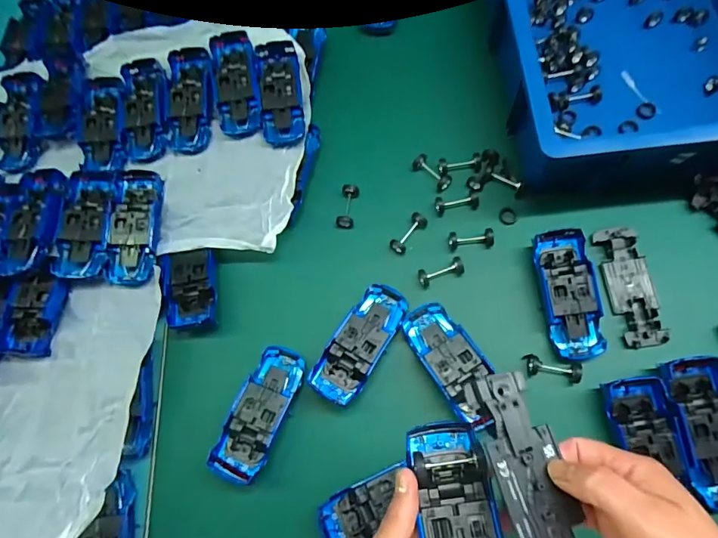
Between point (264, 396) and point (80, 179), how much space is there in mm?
361

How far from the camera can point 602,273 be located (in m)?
0.493

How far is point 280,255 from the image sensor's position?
0.538m

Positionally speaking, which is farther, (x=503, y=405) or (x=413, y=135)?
(x=413, y=135)

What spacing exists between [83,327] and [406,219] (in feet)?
1.243

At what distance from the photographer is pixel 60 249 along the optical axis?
513 mm

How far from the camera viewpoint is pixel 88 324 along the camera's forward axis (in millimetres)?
494

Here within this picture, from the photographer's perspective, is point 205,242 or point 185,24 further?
point 185,24

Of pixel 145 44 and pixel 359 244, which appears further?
pixel 145 44

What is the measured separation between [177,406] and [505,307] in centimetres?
37.5

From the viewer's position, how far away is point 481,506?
0.961ft

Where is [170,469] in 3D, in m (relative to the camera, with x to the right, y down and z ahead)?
(-0.199, 0.212, 0.479)

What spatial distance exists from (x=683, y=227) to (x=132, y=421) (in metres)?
0.627

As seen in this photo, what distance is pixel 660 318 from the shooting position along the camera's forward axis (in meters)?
0.472

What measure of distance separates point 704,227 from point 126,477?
2.208 feet

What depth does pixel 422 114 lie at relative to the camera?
59.4 cm

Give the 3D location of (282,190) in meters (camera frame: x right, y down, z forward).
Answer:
(-0.089, -0.092, 0.529)

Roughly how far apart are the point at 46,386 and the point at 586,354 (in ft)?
1.838

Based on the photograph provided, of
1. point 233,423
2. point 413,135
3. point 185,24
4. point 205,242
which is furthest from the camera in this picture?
point 185,24

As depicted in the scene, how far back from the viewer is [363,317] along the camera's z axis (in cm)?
47.8

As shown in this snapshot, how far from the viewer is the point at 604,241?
498 millimetres

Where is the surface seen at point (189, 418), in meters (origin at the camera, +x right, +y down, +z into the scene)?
(-0.186, 0.165, 0.498)

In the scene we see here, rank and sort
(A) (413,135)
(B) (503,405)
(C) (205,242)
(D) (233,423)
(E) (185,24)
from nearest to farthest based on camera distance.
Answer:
(B) (503,405) → (D) (233,423) → (C) (205,242) → (A) (413,135) → (E) (185,24)
